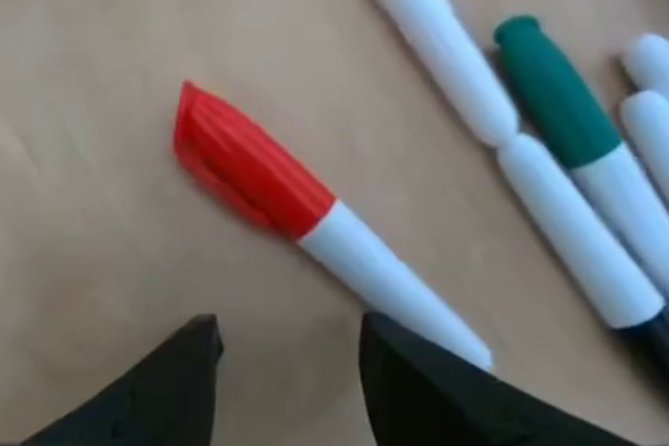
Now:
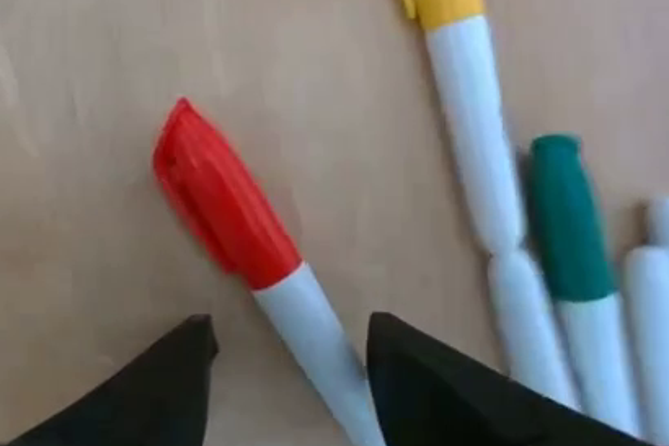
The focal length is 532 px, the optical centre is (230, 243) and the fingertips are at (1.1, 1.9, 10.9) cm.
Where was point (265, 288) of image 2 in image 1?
[308, 233]
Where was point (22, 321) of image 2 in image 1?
[89, 351]
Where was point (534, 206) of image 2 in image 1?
[518, 91]
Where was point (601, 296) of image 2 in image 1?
[610, 150]
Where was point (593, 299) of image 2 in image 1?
[603, 155]
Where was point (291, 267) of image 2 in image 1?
[326, 206]
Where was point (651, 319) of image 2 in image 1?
[665, 155]
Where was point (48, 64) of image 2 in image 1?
[36, 114]
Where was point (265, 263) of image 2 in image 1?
[301, 209]
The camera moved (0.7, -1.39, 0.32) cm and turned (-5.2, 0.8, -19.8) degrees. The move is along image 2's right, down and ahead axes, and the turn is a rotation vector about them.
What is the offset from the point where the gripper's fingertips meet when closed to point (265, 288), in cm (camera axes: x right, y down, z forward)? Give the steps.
Same point in image 1: (308, 233)
Lens distortion: small
Corrected for the turn = (308, 233) rotated by (5.2, -0.8, 19.8) degrees = (308, 211)
Shift in y = 211 - 288 = -77 px
Pixels from centre = 211 - 243 = -32 px
Depth = (focal length · move down - pixels from centre · move ahead) / shift = (532 · (-1.39) - (-32) · 0.32) / (-77) = (-739.48 - (-10.24)) / (-77) = -729.24 / (-77) = 9.5 cm
Right of the camera = (x - centre x) · depth / focal length = (265 - 230) · 9.5 / 532 = 0.6 cm
Down from the camera = (y - centre y) · depth / focal length = (288 - 243) · 9.5 / 532 = 0.8 cm
From the fingertips = (right, down, depth) - fingertips = (0.6, 0.8, 9.5) - (1.1, 1.9, 10.9) = (-0.5, -1.1, -1.4) cm
Is that point where the fingertips would close? maybe
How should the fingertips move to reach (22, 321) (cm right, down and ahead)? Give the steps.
Same point in image 1: (89, 351)
Lens distortion: small
Corrected for the turn = (89, 351) rotated by (5.2, -0.8, 19.8) degrees = (63, 248)
Shift in y = 248 - 321 = -73 px
Pixels from centre = 248 - 243 = 5 px
Depth = (focal length · move down - pixels from centre · move ahead) / shift = (532 · (-1.39) - 5 · 0.32) / (-73) = (-739.48 - 1.6) / (-73) = -741.08 / (-73) = 10.2 cm
Right of the camera = (x - centre x) · depth / focal length = (22 - 230) · 10.2 / 532 = -4.0 cm
Down from the camera = (y - centre y) · depth / focal length = (321 - 243) · 10.2 / 532 = 1.5 cm
From the fingertips = (right, down, depth) - fingertips = (-4.0, 1.5, 10.2) - (1.1, 1.9, 10.9) = (-5.1, -0.4, -0.7) cm
Is that point where the fingertips would close? no
